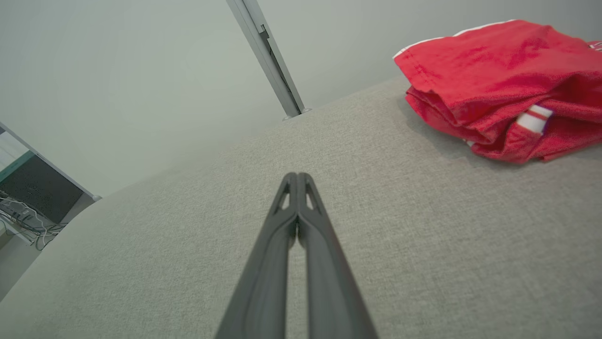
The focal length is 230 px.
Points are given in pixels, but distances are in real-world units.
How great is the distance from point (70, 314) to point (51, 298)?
3.60 inches

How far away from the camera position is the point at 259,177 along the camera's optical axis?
0.311 m

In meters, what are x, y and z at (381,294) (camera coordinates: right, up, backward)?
(0.057, -0.090, -0.159)

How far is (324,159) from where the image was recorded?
285 mm

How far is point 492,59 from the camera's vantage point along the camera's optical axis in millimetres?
205

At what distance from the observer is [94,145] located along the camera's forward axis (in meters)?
0.854

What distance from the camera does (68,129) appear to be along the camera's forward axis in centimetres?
81.1

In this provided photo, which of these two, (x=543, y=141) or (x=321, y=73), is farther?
(x=321, y=73)

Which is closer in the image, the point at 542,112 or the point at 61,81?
the point at 542,112

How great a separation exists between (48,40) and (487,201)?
104.3 cm

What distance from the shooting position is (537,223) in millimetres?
149

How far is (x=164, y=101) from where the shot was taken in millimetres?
730

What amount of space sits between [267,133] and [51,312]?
0.416 meters

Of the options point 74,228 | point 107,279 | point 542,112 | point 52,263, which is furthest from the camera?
point 74,228

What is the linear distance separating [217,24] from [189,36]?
0.086m

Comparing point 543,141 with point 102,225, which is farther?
point 102,225

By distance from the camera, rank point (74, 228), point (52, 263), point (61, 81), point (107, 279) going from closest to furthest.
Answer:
point (107, 279) < point (52, 263) < point (74, 228) < point (61, 81)

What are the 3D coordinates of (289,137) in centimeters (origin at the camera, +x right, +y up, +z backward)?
(-1.6, 4.7, -37.4)

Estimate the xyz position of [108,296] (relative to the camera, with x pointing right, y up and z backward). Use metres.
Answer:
(-0.231, -0.158, -0.268)

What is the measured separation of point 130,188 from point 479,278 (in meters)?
0.660

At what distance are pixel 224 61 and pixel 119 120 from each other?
45.1cm

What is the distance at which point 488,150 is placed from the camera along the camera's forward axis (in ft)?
0.624

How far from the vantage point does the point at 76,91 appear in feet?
2.345
